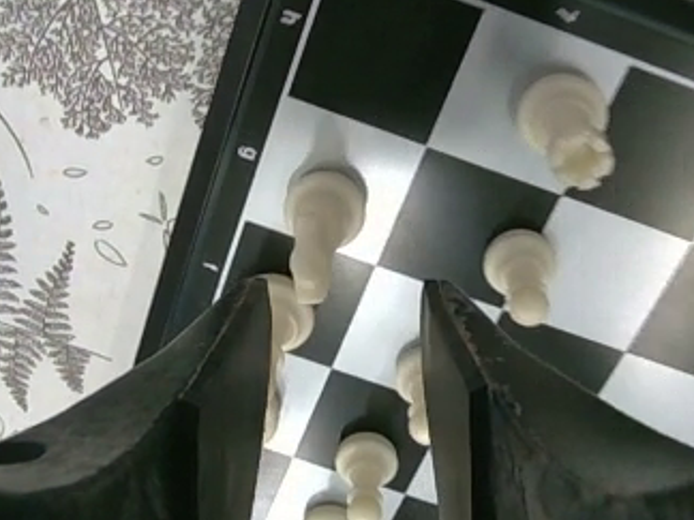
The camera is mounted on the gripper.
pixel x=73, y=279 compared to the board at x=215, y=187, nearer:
the board at x=215, y=187
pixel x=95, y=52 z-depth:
7.6 inches
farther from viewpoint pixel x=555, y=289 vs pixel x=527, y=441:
pixel x=555, y=289
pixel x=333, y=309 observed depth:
7.9 inches
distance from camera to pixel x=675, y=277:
7.4 inches
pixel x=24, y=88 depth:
7.8 inches
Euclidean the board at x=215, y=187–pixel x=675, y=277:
4.2 inches
